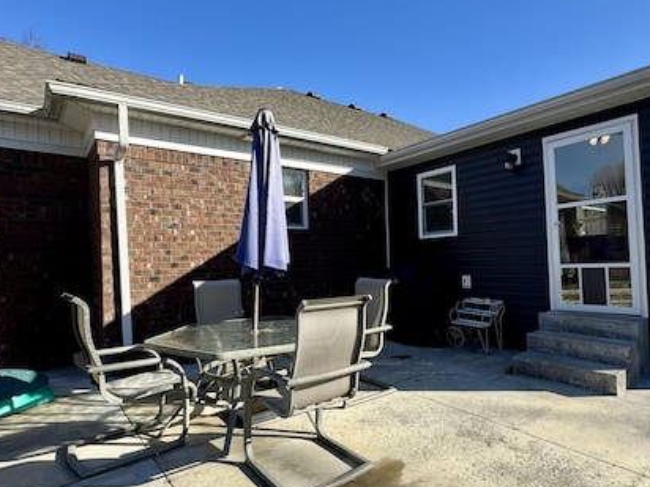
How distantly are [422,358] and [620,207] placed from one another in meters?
3.06

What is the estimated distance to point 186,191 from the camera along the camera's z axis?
614 cm

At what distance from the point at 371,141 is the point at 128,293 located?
538 centimetres

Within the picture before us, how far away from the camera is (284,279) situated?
22.2ft

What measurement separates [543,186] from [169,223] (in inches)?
195

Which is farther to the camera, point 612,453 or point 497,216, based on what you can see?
point 497,216

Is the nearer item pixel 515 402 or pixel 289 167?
pixel 515 402

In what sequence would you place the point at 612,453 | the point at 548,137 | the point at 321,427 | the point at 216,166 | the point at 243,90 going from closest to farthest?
the point at 612,453 → the point at 321,427 → the point at 548,137 → the point at 216,166 → the point at 243,90

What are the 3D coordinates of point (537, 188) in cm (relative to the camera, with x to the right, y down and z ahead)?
(286, -74, 539)

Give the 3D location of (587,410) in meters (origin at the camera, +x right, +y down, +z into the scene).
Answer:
(2.27, 1.44, 3.36)

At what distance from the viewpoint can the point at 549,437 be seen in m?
2.92

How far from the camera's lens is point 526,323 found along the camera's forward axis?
5.55 meters

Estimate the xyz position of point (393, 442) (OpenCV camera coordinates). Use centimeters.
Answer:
(53, 149, 310)

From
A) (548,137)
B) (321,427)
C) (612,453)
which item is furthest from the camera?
(548,137)

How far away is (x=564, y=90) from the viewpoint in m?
4.80

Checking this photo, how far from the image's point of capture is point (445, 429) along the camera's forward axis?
322cm

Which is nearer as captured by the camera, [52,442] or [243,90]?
[52,442]

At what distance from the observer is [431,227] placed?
7153 millimetres

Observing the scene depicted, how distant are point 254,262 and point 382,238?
458 cm

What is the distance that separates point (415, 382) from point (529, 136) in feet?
11.7

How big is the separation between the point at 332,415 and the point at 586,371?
8.26ft

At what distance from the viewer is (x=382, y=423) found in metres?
3.47

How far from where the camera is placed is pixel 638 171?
4308mm
